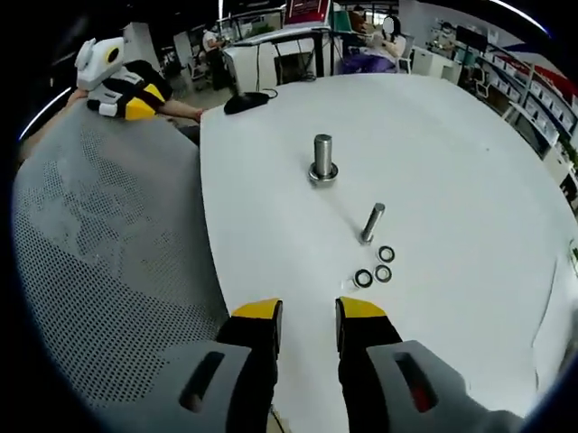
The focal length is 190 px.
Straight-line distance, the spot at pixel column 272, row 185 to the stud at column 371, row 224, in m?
~0.142 metres.
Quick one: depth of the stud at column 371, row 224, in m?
~0.162 metres.
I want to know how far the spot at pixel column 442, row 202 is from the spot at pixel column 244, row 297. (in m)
~0.273 metres.
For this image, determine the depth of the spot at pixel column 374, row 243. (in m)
~0.192 metres.
